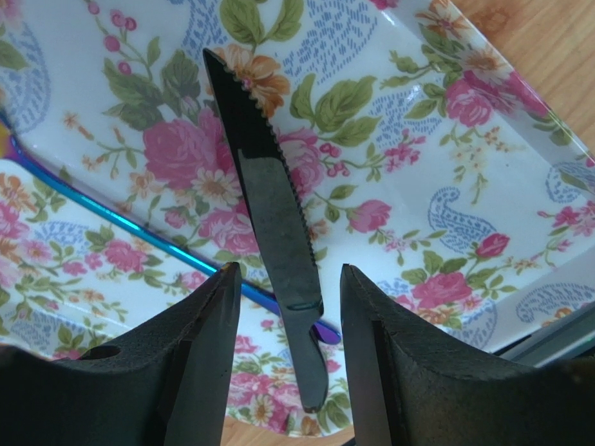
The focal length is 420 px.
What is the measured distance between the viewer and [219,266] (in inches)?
6.82

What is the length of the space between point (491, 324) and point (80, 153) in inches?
7.32

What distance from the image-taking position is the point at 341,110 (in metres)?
0.129

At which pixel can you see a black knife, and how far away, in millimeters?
(277, 220), 144 millimeters

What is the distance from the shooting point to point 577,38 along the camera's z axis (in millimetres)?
119

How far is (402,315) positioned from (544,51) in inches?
3.50

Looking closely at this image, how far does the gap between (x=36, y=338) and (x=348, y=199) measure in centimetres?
15.9

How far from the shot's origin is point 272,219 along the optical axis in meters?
0.144

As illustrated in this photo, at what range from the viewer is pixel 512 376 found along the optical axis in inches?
1.54

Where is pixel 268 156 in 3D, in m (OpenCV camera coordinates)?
(-0.009, -0.020, 0.128)

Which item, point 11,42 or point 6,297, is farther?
point 6,297

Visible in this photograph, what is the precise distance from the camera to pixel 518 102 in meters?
0.117

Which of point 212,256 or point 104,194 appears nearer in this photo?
point 104,194

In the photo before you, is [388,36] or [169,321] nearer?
[169,321]

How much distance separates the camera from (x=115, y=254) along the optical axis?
0.556 ft

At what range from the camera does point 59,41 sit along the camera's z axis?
11.5 centimetres

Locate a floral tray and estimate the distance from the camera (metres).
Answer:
[494,181], 0.148 metres

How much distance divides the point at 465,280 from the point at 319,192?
8.1 cm

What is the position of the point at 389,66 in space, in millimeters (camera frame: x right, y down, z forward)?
(26, -45, 121)
